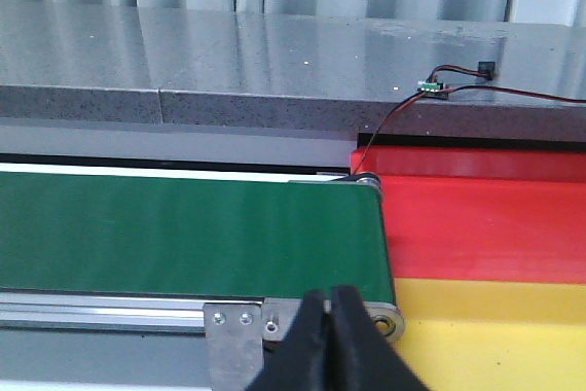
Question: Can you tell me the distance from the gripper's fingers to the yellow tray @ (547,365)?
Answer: 278 mm

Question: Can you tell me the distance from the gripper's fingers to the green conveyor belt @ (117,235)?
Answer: 270 mm

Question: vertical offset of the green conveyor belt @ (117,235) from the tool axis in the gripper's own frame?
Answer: down 79 mm

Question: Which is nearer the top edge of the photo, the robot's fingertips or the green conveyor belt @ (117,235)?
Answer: the green conveyor belt @ (117,235)

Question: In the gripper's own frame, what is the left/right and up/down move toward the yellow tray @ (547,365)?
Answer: right 143 mm, down 157 mm

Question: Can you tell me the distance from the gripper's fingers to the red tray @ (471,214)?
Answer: 433 mm

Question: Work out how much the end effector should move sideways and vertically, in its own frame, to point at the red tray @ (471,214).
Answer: right 144 mm, down 137 mm

